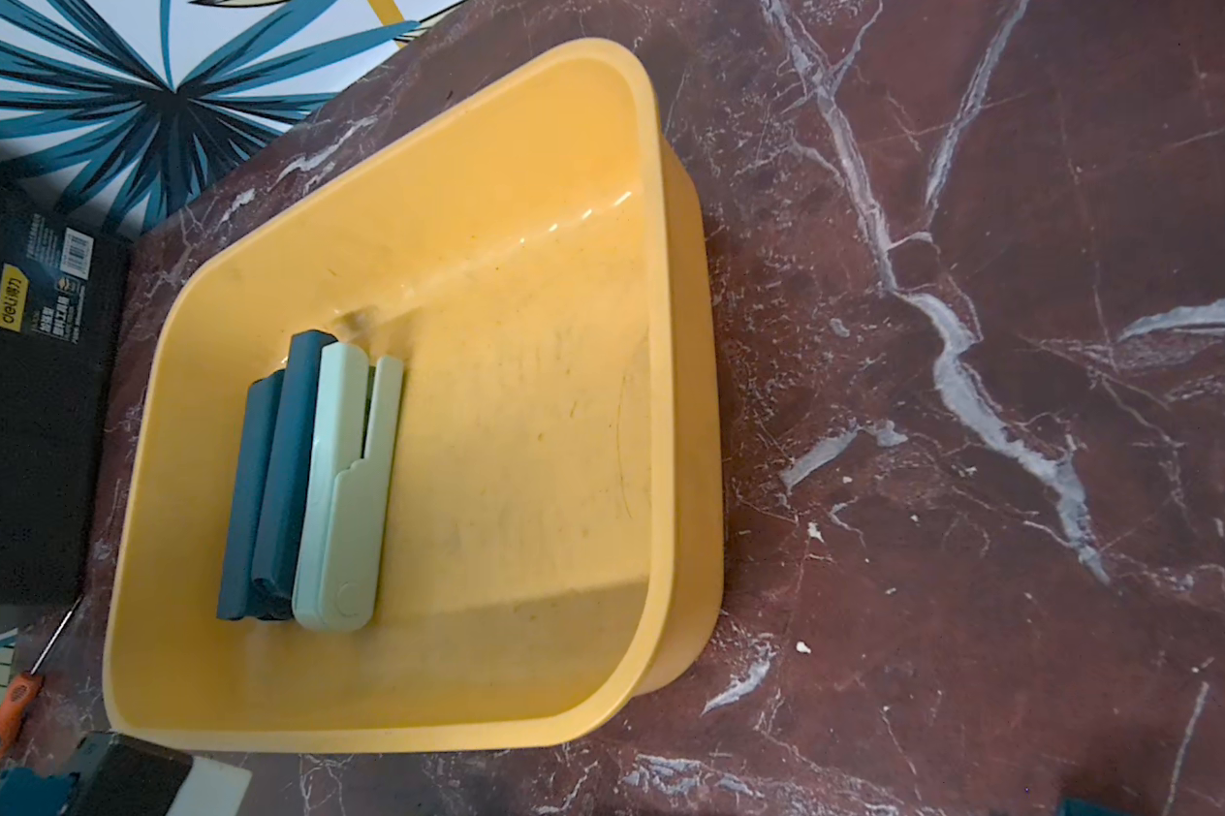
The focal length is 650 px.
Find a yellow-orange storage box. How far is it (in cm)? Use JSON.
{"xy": [530, 412], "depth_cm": 32.7}
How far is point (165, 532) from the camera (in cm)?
37.6
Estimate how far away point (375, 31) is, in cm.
48.7
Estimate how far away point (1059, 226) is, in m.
0.228
